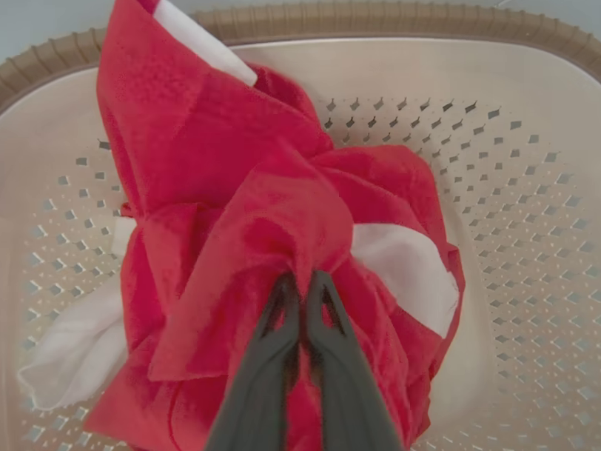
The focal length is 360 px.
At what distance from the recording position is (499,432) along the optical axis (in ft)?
0.609

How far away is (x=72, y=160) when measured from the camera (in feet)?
0.624

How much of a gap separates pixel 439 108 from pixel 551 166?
0.063 metres

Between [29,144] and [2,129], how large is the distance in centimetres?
1.3

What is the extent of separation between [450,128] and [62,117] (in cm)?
19.7

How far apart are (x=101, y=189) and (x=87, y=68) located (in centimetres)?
6.2

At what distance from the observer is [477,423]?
7.71 inches

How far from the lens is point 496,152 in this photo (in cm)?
18.6

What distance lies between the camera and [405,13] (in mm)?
160

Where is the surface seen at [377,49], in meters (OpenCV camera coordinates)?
(0.037, -0.084, 0.173)

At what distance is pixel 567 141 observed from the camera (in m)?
0.159

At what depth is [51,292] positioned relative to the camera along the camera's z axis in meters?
0.192

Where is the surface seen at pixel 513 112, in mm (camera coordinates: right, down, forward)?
(103, -55, 171)

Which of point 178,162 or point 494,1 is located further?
point 494,1

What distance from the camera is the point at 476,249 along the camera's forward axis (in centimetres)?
21.3

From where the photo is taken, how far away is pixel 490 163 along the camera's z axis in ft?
0.627

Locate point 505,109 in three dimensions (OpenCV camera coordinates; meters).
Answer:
(0.101, -0.057, 0.173)

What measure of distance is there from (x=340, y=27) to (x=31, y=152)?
0.533ft

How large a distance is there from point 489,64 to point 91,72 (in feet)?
0.583
